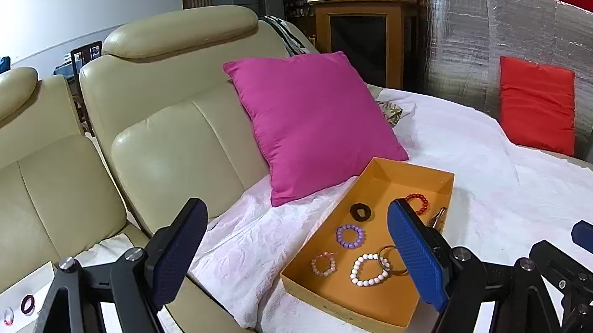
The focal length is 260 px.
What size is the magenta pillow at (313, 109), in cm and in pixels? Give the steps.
Real span ≈ 33.9 cm
Edge pixels: (295, 56), (340, 183)
Apparent span = √((340 − 295)² + (183 − 56)²) = 135 px
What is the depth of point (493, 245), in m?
0.349
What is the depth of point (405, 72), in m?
1.086
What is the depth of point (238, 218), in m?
0.521
